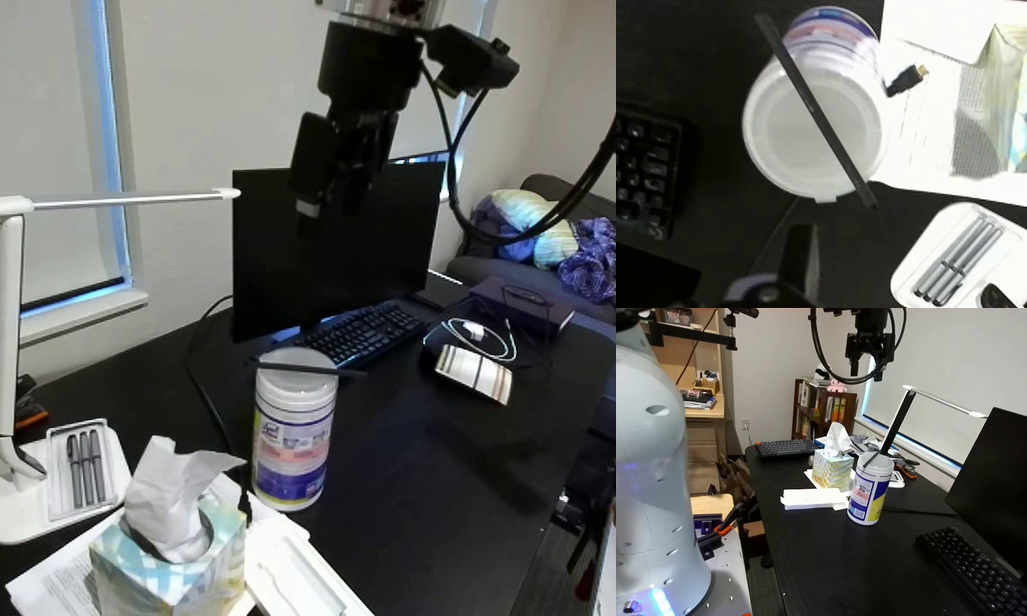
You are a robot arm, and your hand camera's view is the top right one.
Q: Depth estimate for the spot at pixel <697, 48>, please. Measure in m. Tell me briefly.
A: Roughly 0.578 m from the viewpoint.
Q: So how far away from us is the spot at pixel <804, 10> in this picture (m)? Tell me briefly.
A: Depth: 0.555 m.
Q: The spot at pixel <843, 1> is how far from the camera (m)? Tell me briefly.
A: Maybe 0.548 m.
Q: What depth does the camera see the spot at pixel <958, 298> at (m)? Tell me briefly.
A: Around 0.687 m.
